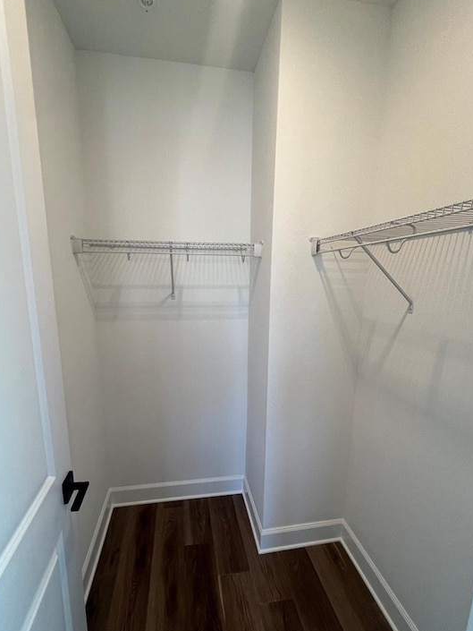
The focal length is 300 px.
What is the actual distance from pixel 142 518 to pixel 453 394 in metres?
1.89

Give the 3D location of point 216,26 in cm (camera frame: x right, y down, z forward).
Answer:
(-9, -131, 151)

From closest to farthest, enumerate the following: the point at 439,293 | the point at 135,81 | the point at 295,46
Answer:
1. the point at 439,293
2. the point at 295,46
3. the point at 135,81

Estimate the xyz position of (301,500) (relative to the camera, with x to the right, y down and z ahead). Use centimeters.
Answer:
(37, 106, 165)

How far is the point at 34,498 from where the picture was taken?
2.25 feet

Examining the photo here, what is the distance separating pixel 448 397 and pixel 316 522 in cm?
116

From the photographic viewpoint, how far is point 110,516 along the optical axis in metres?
1.84

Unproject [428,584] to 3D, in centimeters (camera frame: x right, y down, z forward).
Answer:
(75, 106, 111)

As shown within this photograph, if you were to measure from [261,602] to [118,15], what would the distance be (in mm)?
2786

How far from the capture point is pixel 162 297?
1.83m

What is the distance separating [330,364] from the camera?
1570 mm

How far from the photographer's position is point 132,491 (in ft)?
6.37

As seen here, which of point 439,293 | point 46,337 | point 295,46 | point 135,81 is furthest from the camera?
point 135,81

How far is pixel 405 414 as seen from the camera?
1272mm

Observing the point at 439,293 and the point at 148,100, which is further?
the point at 148,100

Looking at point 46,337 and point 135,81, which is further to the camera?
point 135,81

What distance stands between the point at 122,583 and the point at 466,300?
2.00 m

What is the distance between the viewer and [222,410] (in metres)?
2.00

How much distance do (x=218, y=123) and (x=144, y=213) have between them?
655 mm

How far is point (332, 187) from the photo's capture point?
1.46 metres

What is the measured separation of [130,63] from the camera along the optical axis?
5.54 feet

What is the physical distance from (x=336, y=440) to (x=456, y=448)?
0.69 meters
